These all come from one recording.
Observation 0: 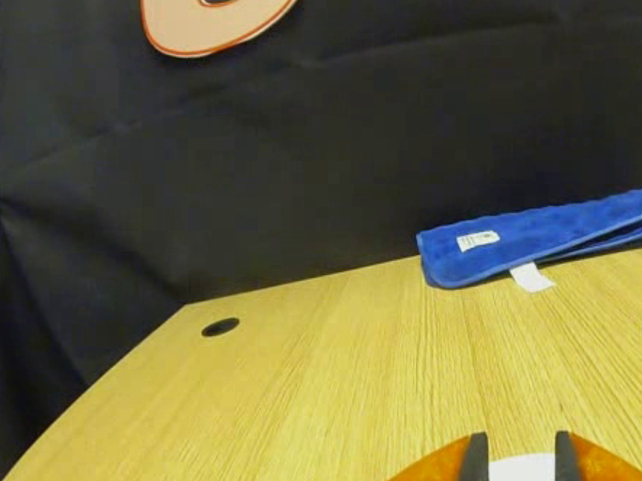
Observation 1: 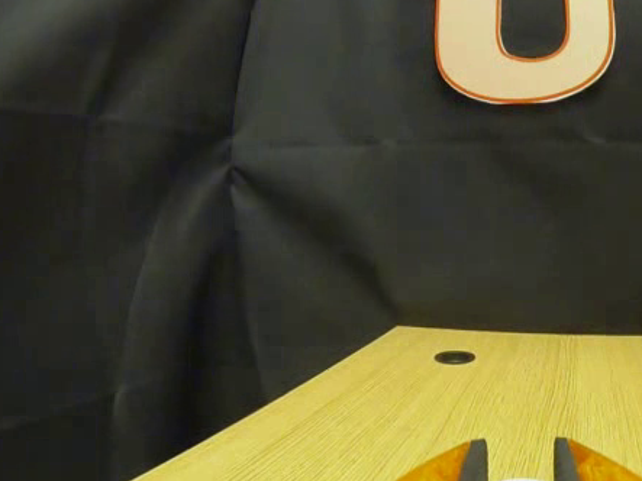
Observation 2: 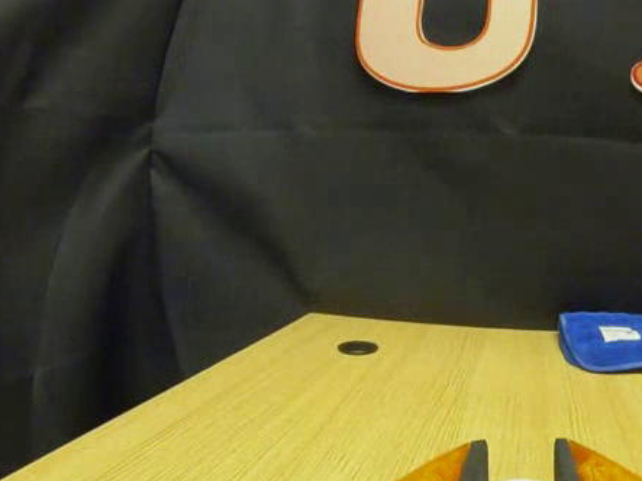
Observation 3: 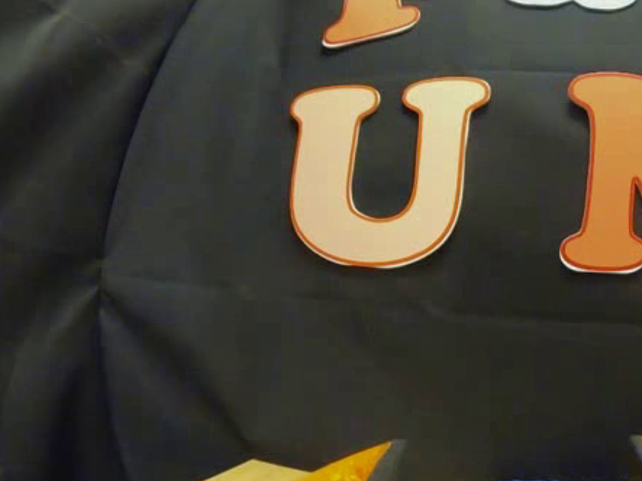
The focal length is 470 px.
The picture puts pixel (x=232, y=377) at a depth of 75.2 centimeters.
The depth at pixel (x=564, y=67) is 58.3 centimeters.
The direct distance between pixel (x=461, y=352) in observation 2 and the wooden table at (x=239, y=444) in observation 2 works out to 35.9 centimeters.
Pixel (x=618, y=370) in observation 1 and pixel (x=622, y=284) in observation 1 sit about 17.7 centimeters from each other.
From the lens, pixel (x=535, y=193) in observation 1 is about 63.2 centimeters away.
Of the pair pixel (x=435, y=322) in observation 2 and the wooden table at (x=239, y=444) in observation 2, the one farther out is pixel (x=435, y=322) in observation 2.
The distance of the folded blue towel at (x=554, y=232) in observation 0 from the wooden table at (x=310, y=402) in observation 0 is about 37.5 centimeters.
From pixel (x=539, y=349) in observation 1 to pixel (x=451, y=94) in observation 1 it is 46.6 centimeters.
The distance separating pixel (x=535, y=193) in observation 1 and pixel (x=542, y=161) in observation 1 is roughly 5.7 centimeters.
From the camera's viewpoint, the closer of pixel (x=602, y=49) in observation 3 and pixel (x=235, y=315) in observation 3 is pixel (x=602, y=49) in observation 3.
